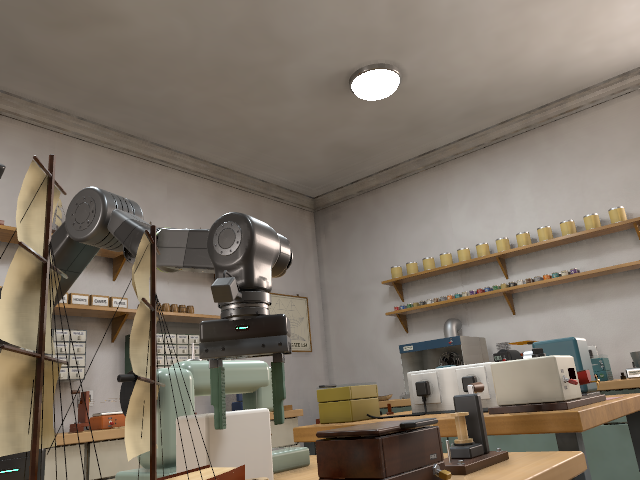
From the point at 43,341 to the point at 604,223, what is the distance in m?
3.418

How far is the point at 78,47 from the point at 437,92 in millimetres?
1996

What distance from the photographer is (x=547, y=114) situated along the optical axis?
3.541m

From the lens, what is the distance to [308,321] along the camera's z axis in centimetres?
436.6

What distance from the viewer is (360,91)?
3.015m

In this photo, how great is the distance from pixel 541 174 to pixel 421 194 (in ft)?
2.959

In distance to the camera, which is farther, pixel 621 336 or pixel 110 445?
pixel 621 336

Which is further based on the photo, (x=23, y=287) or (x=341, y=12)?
(x=341, y=12)

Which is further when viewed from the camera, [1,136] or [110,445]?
[1,136]

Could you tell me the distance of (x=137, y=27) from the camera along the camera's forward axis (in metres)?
2.464

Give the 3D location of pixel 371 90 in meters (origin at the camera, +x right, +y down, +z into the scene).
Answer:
(0.290, -0.842, 2.997)

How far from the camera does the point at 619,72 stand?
3209 mm

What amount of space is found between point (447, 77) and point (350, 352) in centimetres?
226.9

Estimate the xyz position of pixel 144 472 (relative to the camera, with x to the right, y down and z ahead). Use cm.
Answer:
(-31.4, 41.6, 95.2)

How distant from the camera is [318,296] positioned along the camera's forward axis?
179.91 inches

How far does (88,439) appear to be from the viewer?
219.5 cm

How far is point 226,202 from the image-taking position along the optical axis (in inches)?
158.16

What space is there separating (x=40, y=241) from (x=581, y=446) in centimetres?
103.2

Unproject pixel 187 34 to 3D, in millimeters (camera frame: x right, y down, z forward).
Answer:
(-633, -981, 2540)

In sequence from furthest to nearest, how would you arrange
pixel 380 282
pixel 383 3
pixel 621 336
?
pixel 380 282 → pixel 621 336 → pixel 383 3

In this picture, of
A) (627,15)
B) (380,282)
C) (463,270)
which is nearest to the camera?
(627,15)

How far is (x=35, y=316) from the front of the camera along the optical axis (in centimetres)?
49.3

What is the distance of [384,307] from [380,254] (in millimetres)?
426
